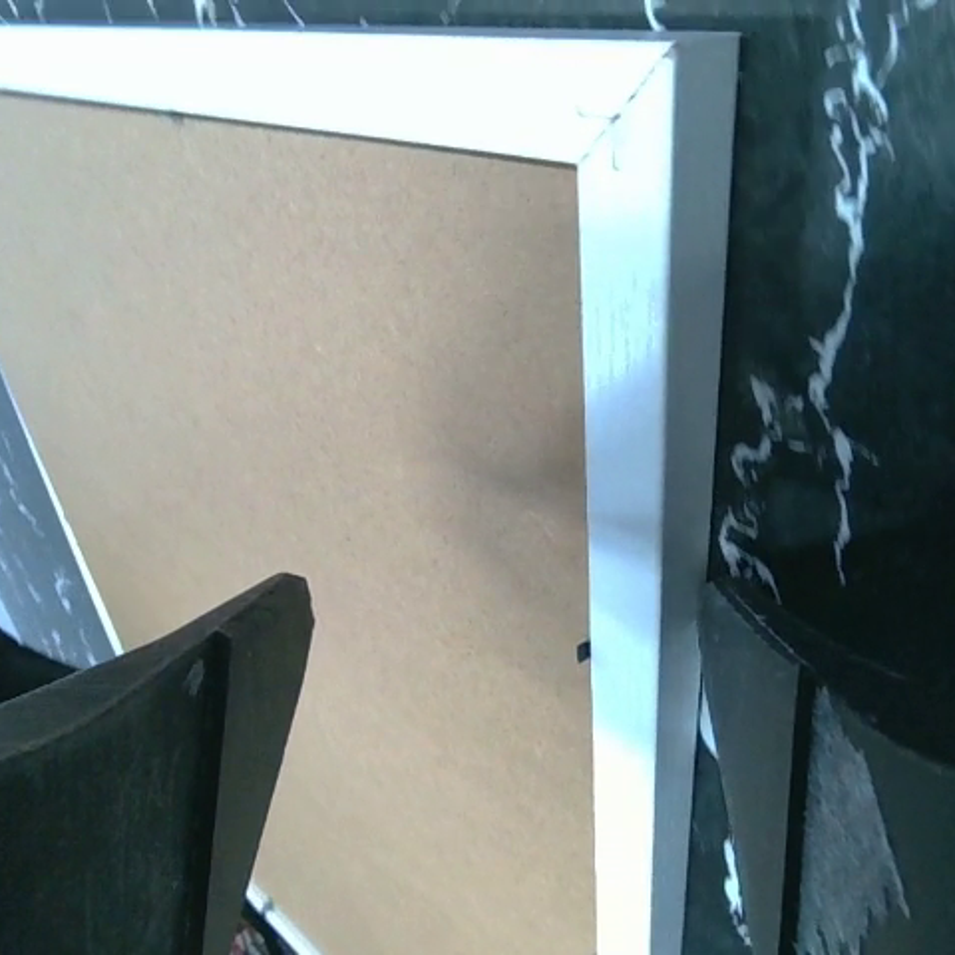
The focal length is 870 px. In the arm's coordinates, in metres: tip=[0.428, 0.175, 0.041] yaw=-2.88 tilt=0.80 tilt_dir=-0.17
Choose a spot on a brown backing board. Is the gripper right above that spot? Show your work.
Brown backing board: at (277, 303)
Where the gripper would land: (575, 537)
Error right in the picture ~ -0.088 m
Error up in the picture ~ 0.025 m
Picture right, in the arm's axes = (cos(yaw), sin(yaw)) = (cos(-2.88), sin(-2.88)) = (-0.966, -0.259)
Picture up, in the arm's axes = (-sin(yaw), cos(yaw)) = (0.259, -0.966)
Move = error right * picture right + error up * picture up = -0.088 * (-0.966, -0.259) + 0.025 * (0.259, -0.966) = (0.091, -0.001) m
New position = tip + move = (0.428, 0.175) + (0.091, -0.001) = (0.519, 0.174) m
Length of the move = sqrt(0.091**2 + (-0.001)**2) = 0.091 m
Lined up (within 0.02 m)? 0.091 >= 0.02, so no
